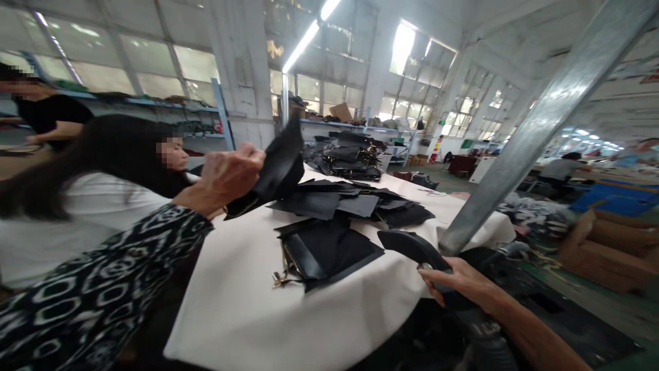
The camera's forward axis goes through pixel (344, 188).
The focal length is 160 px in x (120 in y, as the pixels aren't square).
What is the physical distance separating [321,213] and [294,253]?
18.4 cm

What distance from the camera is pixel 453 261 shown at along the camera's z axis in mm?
265

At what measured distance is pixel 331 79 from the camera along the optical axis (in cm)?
307.5

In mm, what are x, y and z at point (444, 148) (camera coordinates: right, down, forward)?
(3819, -2021, 6085)

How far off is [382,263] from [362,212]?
0.200m

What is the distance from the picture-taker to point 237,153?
0.745 ft

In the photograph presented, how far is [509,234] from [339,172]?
3.612 ft

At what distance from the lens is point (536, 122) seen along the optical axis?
0.291m

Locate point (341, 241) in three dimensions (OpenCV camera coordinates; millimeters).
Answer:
(-7, 208, 476)

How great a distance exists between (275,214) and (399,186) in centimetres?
81.1

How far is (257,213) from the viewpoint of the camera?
2.059 feet

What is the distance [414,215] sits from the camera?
0.629 m

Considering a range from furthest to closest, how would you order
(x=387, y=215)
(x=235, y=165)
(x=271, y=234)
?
(x=387, y=215) → (x=271, y=234) → (x=235, y=165)

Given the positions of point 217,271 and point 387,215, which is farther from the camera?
point 387,215

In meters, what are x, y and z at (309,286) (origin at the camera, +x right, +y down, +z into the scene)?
(-0.075, 0.277, 0.341)

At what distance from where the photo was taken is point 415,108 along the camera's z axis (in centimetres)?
515.0

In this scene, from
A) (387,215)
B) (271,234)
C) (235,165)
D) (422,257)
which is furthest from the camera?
(387,215)

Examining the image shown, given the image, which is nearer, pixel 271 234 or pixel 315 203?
pixel 271 234

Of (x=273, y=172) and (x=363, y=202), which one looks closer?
(x=273, y=172)

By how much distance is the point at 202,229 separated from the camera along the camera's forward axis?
0.683 feet

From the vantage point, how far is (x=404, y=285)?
414 mm

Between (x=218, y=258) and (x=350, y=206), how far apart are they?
1.324 ft

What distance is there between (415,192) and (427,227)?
19.29 inches
